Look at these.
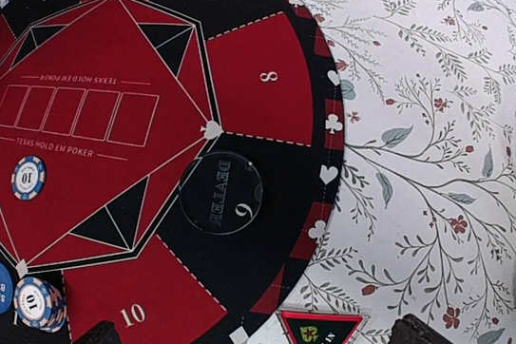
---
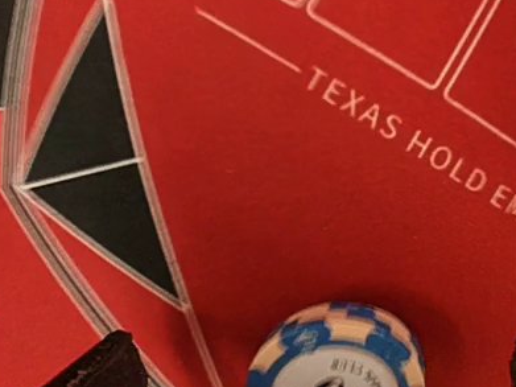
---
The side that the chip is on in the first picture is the left.
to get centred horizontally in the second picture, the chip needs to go left.
